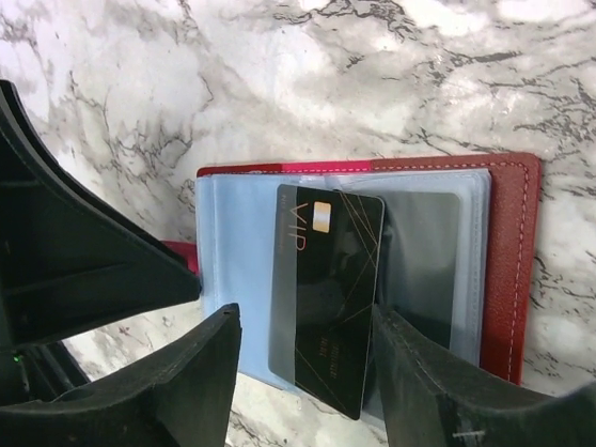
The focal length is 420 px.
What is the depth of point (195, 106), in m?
0.22
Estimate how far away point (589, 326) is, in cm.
12.2
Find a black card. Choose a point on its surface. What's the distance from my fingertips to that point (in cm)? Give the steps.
Where the fingertips would meet: at (306, 314), depth ≈ 14.9 cm
Black card: at (327, 240), depth ≈ 15.9 cm
Ahead = object depth − fingertip depth = 15.9 − 14.9 = 1.0 cm
Right of the fingertips ≈ 0.8 cm
Down from the fingertips ≈ -2.7 cm
Total distance = √(ahead² + right² + down²) = √(1.0² + 0.8² + (-2.7)²) = 3.0 cm
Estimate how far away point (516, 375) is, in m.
0.13
